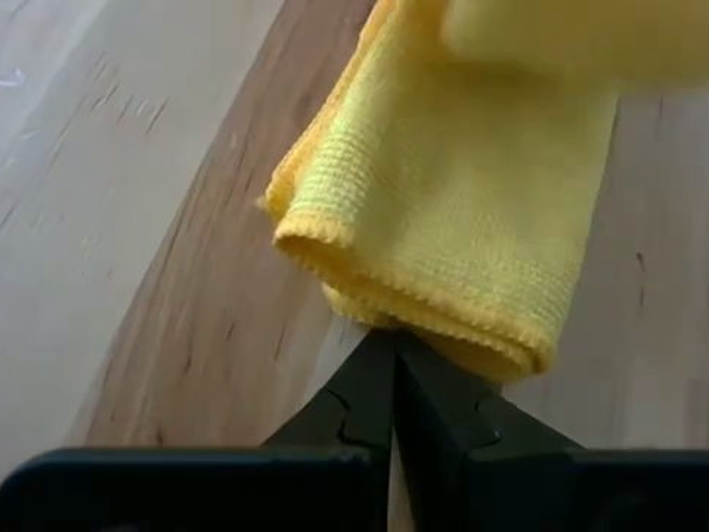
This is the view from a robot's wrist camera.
1. Give the depth of the spot at (489, 178) relative to the camera. Report lengths in inches. Leave out the unit.
4.1
2. I'm checking: the spot at (268, 339) further than 1.9 in from the camera?
yes
3. Estimate the true distance between the spot at (489, 178) and the spot at (9, 147). Report lengths in inches. Leave out the unit.
4.6
